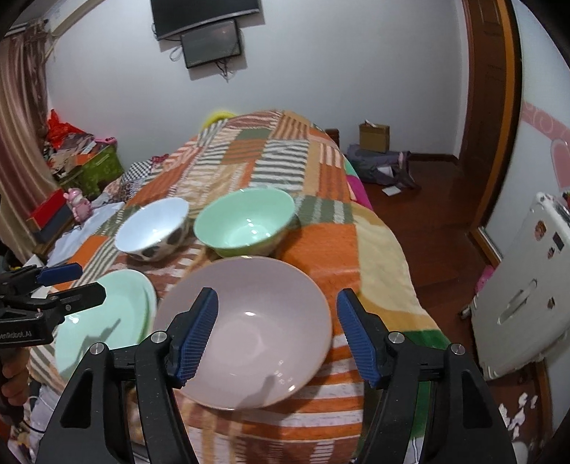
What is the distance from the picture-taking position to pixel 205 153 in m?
0.628

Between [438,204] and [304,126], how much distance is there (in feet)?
3.648

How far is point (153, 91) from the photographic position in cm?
123.9

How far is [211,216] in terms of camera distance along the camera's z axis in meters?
0.338

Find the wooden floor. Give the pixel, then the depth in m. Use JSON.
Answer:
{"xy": [421, 214], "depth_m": 1.227}

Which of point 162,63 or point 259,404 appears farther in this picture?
point 162,63

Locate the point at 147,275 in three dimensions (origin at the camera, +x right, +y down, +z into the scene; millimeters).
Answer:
(-200, 63, 283)

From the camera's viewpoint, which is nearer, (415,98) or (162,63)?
(162,63)

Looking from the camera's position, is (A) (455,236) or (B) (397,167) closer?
(A) (455,236)

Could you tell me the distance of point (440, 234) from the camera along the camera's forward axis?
3.563 ft

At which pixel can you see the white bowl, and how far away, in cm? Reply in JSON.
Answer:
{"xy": [153, 229], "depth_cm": 37.1}

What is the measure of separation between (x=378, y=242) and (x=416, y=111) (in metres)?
1.825

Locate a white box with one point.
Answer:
[524, 288]

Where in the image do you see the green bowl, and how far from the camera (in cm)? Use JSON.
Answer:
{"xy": [244, 222], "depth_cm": 36.4}

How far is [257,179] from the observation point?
511 mm

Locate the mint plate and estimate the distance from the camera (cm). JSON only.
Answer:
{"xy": [110, 317], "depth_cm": 22.0}

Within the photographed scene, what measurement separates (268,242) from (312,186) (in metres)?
0.267

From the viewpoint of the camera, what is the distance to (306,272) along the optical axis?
0.238 meters

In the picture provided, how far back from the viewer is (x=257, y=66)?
1.237m

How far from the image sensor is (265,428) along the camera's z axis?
124mm

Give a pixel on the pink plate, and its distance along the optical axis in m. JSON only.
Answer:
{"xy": [253, 331], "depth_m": 0.212}

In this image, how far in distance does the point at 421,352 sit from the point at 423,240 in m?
1.235

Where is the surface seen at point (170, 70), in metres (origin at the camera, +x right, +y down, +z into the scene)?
(-0.805, -1.169, 1.159)
